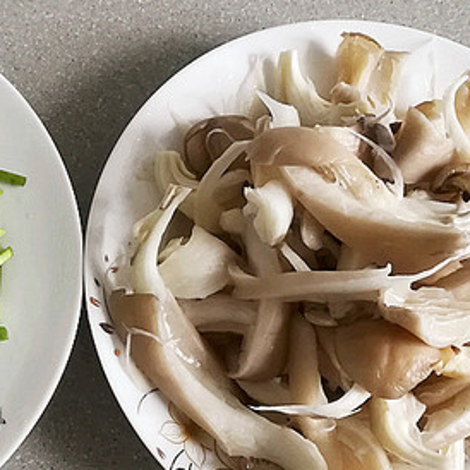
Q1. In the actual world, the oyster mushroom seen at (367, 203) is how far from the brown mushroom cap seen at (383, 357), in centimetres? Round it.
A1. around 6 centimeters

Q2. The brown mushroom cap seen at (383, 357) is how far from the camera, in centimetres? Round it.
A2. around 47 centimeters

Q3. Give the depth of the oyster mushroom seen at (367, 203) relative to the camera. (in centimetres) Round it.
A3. around 48 centimeters

